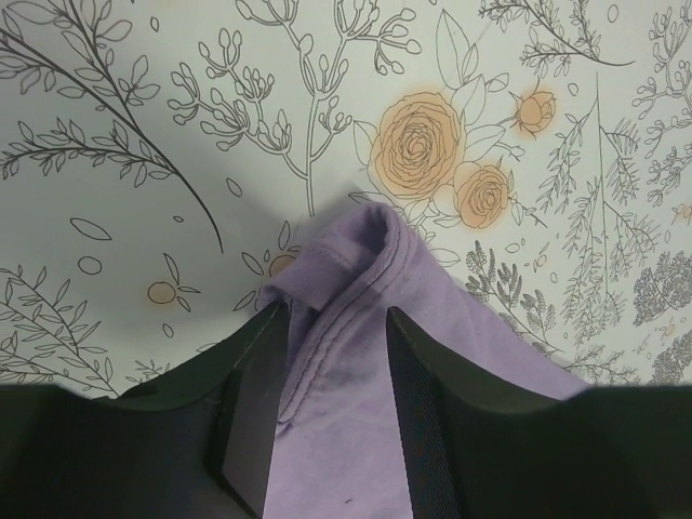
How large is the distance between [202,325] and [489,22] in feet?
0.477

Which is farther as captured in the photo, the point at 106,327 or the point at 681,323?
the point at 681,323

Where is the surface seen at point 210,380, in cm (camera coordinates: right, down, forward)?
(-2.5, 2.2, 8.1)

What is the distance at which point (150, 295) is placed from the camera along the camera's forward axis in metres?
0.136

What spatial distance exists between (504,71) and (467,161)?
0.114 ft

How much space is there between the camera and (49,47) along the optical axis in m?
0.102

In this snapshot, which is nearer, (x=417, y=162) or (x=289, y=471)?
(x=417, y=162)

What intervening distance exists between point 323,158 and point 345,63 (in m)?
0.030

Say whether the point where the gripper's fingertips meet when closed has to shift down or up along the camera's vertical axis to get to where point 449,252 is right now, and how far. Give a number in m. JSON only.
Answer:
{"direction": "up", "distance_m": 0.023}

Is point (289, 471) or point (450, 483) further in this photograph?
point (289, 471)

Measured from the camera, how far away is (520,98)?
16.4cm

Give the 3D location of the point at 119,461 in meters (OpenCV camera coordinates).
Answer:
(-0.023, 0.021, 0.044)

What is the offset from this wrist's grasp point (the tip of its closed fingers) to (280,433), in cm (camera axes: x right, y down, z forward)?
(-2.1, 4.8, 1.4)

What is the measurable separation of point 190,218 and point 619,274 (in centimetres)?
23.4

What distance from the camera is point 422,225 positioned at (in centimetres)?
16.9

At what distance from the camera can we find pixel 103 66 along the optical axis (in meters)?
0.108

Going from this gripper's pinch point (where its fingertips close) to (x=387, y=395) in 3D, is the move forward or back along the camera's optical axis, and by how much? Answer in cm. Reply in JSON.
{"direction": "forward", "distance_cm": 3.4}

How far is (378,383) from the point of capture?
0.573 feet

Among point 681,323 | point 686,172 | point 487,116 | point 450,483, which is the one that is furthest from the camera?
point 681,323

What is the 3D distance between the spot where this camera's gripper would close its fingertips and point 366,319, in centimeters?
1.2

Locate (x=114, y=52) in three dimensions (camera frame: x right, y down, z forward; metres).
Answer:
(-0.057, -0.054, 0.108)

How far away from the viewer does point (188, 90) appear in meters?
0.118

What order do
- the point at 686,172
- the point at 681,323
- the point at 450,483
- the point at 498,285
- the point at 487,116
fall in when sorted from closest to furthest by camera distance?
the point at 450,483
the point at 487,116
the point at 498,285
the point at 686,172
the point at 681,323

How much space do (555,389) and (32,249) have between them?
0.257 m

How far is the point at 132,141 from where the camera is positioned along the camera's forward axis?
11.7 centimetres

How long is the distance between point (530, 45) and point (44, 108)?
0.160m

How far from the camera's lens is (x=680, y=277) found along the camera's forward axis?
0.885 feet
